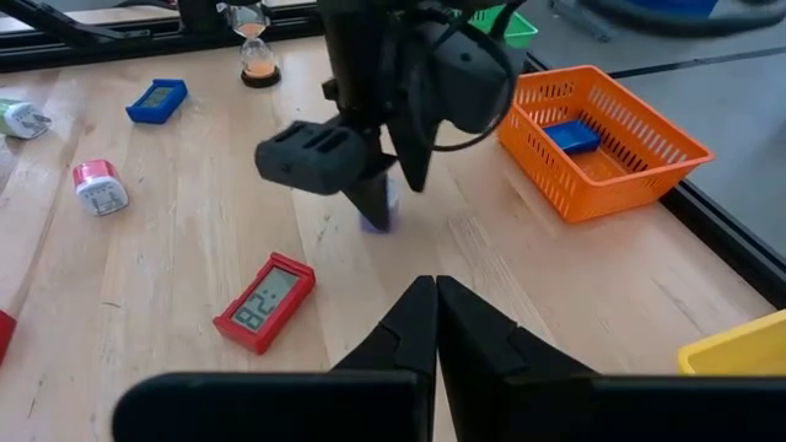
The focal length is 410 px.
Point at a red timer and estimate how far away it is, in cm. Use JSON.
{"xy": [254, 317], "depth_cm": 25.2}
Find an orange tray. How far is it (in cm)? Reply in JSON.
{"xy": [593, 96], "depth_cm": 38.7}
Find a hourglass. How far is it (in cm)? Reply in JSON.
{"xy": [260, 75], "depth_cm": 45.8}
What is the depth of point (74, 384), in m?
0.234
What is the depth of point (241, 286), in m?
0.281
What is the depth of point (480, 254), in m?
0.303
